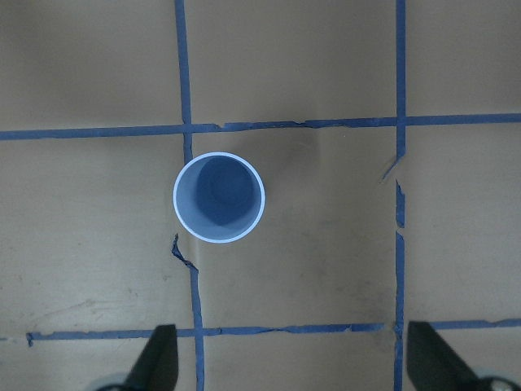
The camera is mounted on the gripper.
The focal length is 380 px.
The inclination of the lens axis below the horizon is 82°.
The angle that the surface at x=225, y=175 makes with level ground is 1°.
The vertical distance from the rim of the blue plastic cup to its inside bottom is 3.9 inches.
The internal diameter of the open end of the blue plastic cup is 2.8 inches.
